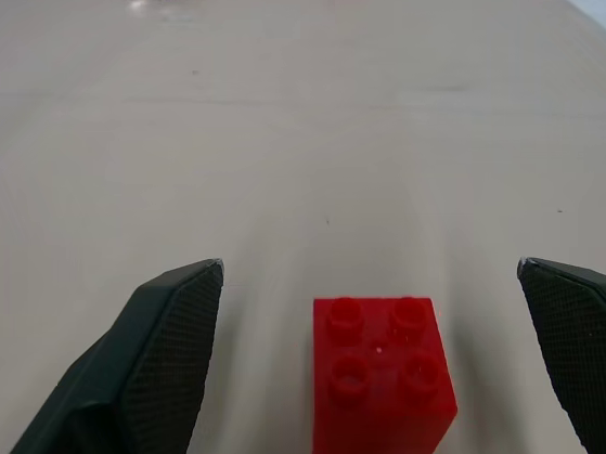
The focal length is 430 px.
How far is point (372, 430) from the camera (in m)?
0.087
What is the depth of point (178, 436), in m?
0.072
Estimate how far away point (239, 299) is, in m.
0.139
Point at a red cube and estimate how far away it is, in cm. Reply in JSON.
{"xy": [381, 381], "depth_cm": 8.6}
